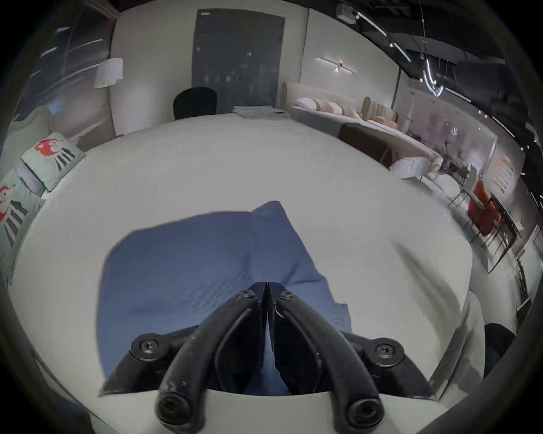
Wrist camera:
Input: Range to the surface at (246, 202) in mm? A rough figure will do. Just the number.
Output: 241
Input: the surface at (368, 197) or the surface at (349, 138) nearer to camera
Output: surface at (368, 197)
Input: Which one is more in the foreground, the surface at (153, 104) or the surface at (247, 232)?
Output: surface at (247, 232)
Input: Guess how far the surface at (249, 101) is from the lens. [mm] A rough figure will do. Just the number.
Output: 2233
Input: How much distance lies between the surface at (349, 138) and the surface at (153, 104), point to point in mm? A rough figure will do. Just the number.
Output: 2657
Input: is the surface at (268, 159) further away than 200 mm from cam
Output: Yep.
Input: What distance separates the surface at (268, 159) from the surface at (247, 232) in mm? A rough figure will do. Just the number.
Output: 235
